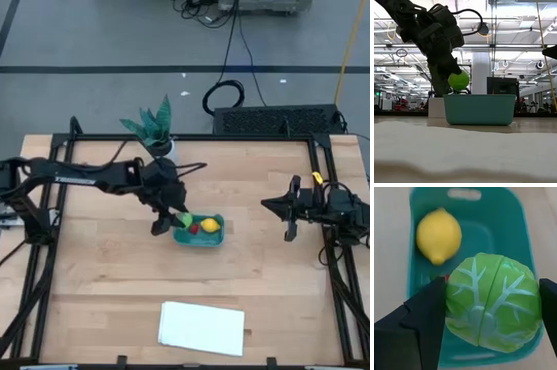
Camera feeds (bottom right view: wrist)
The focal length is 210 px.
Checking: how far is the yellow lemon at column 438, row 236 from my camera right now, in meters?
0.195 meters.
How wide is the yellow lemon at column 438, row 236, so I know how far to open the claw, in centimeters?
4.6 centimeters.
